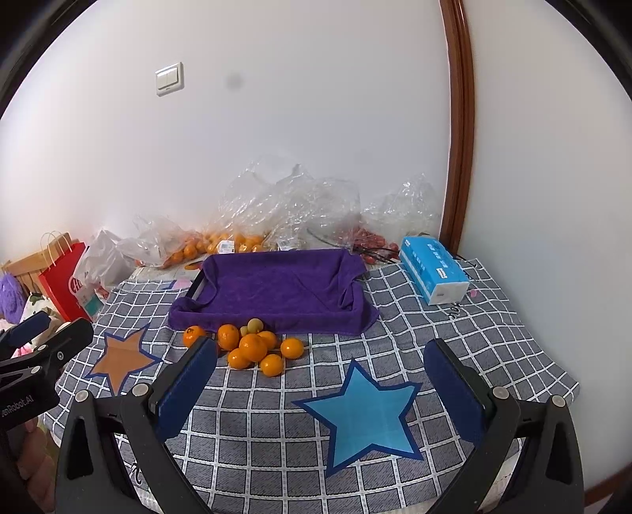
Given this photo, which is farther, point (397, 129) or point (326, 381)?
point (397, 129)

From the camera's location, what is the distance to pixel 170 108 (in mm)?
461

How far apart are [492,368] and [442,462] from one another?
0.546 ft

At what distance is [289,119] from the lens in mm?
526

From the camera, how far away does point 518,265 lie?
16.29 inches

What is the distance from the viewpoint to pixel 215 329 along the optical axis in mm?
384

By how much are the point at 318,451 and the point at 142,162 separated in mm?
806

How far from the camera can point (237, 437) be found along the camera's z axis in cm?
23.5

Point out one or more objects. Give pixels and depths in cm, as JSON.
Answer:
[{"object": "blue tissue pack", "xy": [433, 269], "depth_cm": 41.3}, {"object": "purple towel", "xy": [277, 289], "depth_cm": 48.1}]

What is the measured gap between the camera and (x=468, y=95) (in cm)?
44.1

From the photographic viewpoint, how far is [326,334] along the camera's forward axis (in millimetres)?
382

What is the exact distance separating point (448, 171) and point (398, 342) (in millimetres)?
547

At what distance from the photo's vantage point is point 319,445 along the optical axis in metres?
0.232

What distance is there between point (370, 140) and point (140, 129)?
0.665 meters

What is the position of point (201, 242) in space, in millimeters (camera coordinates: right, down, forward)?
(-335, -73, 623)

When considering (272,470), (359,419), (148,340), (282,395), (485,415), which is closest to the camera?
(485,415)

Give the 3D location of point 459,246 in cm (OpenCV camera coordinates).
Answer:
(43.7, -7.2, 68.0)

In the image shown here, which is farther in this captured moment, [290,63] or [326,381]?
[290,63]
